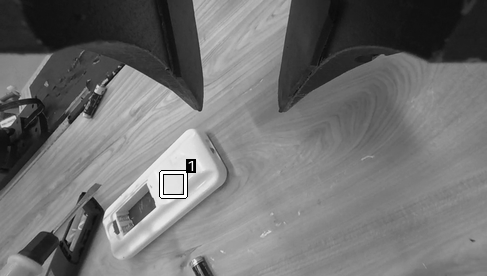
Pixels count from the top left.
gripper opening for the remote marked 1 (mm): 49
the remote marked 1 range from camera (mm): 182
